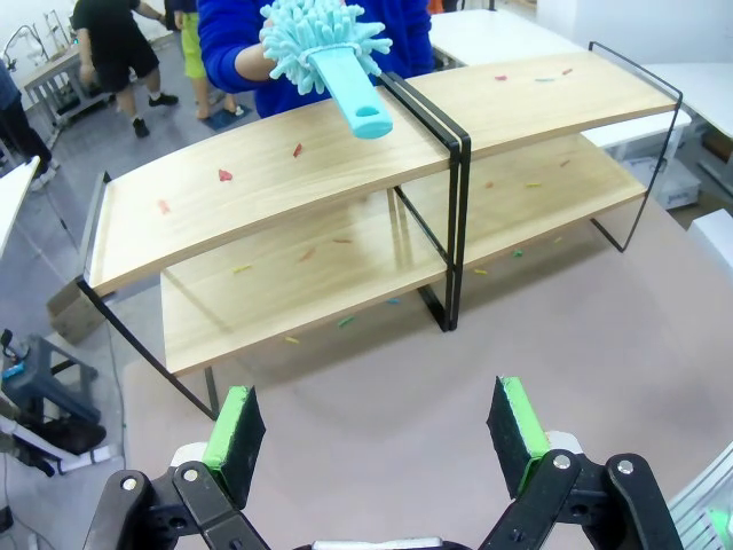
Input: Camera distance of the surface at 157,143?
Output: 284.2 centimeters.
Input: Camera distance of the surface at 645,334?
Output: 61.2 centimeters.
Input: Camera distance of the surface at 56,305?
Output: 168.2 centimeters.
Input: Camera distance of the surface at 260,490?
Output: 54.3 centimeters.
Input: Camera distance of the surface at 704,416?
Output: 50.2 centimeters.
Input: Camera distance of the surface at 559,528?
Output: 45.9 centimeters.
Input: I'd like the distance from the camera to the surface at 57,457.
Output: 136.7 centimeters.
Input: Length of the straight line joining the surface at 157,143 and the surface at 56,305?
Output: 166.7 centimeters.
